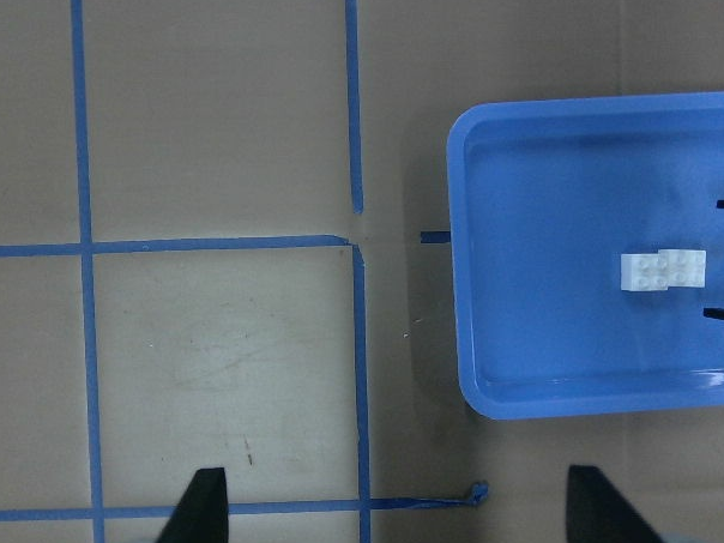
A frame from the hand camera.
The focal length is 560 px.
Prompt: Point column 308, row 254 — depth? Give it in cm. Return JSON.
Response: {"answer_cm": 49.6}

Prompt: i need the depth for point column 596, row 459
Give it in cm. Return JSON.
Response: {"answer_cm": 50.7}

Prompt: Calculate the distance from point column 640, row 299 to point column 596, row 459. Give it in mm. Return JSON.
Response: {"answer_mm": 151}

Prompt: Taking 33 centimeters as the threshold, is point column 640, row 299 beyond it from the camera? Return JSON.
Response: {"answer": true}

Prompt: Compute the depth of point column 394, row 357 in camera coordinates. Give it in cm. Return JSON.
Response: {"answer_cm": 50.0}

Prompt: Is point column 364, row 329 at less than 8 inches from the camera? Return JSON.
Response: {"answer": false}

